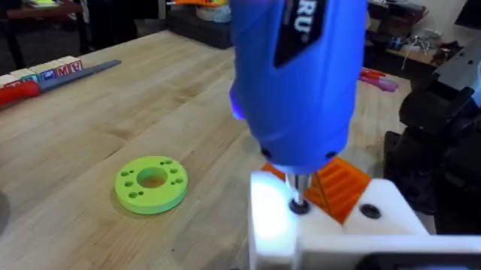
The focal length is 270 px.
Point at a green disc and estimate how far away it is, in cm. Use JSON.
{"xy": [151, 179], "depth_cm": 36.6}
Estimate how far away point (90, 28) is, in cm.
240.9
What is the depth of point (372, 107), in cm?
65.6
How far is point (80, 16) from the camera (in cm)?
241.2
